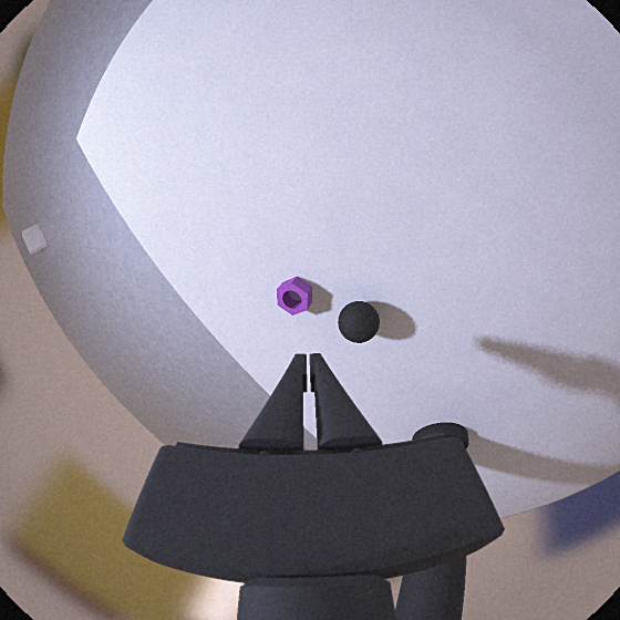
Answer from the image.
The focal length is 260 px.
Query: So is the nut at (291,302) further from the camera than 0.5 m, would you say? Yes or no?
Result: No.
Query: What's the camera's distance to pixel (169,182)? Report lengths in m. Reply in plain English.
Result: The depth is 0.240 m.
Query: Pixel (272,260) or pixel (291,115), farther from camera? Reply in plain English.
Result: Pixel (272,260) is further.
Query: Would you say the ball at (359,321) sits under 0.5 m away from the camera? Yes or no?
Result: Yes.
